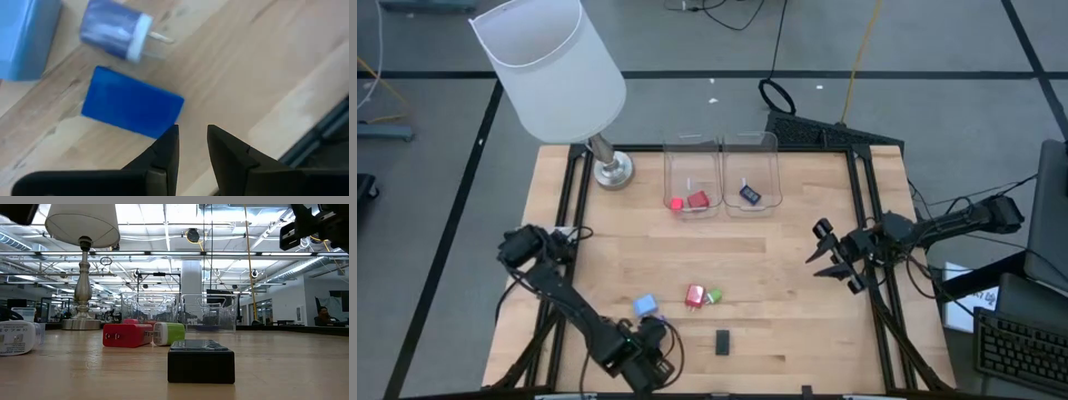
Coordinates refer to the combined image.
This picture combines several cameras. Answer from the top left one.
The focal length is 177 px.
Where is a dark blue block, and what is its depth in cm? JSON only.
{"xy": [132, 101], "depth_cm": 12.3}
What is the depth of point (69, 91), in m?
0.131
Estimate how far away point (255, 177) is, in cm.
5.3
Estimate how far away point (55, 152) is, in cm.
13.8
